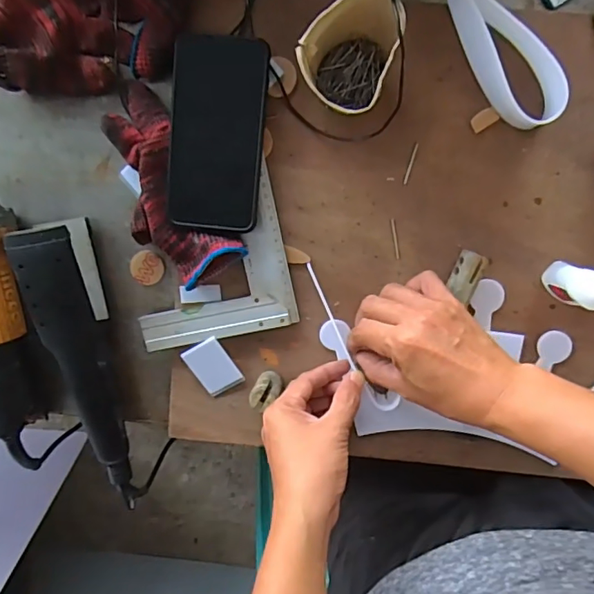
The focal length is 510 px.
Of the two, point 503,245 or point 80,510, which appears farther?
point 80,510

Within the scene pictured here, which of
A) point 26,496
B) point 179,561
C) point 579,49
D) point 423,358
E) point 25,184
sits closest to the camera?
point 423,358

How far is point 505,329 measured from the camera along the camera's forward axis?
480 mm

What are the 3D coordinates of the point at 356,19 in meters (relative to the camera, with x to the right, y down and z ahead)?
(0.048, -0.223, 0.414)

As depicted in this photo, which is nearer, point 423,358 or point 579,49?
point 423,358

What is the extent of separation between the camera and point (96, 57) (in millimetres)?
468

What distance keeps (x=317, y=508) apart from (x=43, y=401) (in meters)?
0.325

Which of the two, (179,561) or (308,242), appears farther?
(179,561)

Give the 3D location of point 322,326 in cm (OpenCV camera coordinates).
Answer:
(2.4, 2.8, 49.2)

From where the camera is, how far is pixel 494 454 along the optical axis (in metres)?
0.491

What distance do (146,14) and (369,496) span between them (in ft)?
1.669

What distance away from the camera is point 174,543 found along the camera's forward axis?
1.390 metres

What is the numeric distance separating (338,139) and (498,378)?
246 mm

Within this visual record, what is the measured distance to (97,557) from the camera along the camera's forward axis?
1.234 metres

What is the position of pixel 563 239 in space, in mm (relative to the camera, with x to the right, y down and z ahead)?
(242, -52, 466)

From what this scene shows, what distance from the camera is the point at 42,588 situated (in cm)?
113.8

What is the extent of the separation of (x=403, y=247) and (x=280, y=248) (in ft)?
0.375

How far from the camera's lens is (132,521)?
1.444 metres

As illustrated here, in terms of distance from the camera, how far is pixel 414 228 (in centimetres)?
47.4

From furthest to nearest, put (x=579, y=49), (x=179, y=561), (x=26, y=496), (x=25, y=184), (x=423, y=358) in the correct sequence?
(x=179, y=561) > (x=26, y=496) > (x=25, y=184) > (x=579, y=49) > (x=423, y=358)

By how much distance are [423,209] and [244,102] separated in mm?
185

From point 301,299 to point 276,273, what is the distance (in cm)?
3.5

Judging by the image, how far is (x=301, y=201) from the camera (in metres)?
0.475
